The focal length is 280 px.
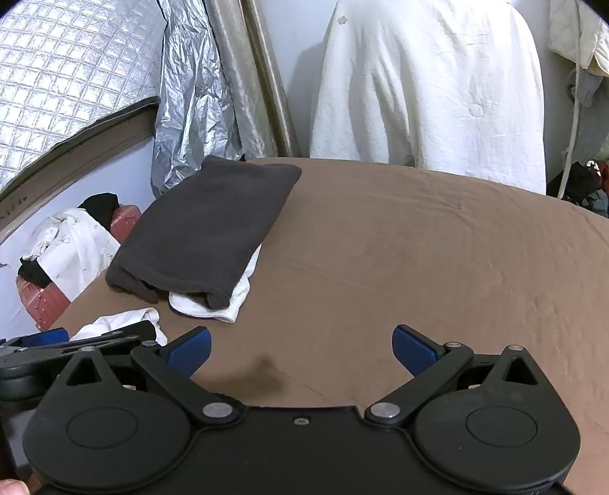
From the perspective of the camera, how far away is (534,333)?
0.282 meters

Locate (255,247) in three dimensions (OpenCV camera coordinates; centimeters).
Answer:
(-7.3, -2.2, 43.6)

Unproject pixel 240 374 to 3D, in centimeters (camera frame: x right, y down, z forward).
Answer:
(-7.8, 14.4, 33.1)

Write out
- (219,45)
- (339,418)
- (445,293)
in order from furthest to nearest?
(219,45), (445,293), (339,418)

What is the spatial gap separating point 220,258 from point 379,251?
10.16 inches

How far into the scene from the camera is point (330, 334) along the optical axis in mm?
360

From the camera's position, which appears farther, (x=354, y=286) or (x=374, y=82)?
(x=374, y=82)

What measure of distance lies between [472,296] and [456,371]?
355mm

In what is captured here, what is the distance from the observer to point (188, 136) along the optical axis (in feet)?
3.281

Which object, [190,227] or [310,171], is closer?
[190,227]

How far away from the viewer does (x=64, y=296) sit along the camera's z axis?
501mm

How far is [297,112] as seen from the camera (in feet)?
4.392

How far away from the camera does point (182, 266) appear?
0.388 metres

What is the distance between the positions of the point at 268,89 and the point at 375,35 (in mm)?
640

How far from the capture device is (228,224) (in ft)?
1.420

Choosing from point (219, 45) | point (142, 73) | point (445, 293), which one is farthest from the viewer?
point (219, 45)

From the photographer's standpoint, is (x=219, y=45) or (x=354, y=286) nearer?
(x=354, y=286)

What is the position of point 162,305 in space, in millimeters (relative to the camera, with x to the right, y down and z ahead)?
(-240, 76, 439)

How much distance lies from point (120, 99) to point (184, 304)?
27.45 inches

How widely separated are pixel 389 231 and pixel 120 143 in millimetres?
998

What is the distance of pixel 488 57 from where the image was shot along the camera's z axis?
54.9 centimetres

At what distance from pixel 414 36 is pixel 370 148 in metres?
0.453

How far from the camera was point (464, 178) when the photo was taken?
60.9 cm
